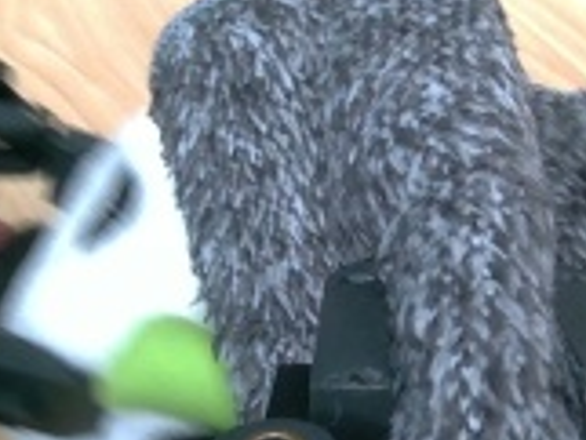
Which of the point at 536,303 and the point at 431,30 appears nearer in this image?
the point at 536,303

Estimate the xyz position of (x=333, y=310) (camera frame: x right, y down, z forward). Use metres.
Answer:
(0.005, 0.011, 0.094)

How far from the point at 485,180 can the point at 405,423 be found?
3.5 centimetres

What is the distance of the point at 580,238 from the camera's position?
127 millimetres

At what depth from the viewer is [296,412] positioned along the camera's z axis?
8.5 cm

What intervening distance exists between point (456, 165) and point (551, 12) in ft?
0.81

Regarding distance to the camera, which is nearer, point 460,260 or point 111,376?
point 460,260

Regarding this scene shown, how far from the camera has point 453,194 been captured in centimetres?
9.7

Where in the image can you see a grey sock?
(424,205)

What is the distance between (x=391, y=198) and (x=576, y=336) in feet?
0.11

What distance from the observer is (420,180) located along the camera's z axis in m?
0.10

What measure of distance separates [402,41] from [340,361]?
0.214 ft

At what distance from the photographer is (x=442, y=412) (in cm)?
7.7

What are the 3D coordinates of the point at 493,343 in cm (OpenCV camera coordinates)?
(2.1, 1.3, 8.1)

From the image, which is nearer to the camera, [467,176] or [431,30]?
[467,176]

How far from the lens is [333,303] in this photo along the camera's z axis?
95 millimetres

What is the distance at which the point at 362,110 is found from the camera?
12.4 centimetres

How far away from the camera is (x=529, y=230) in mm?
93
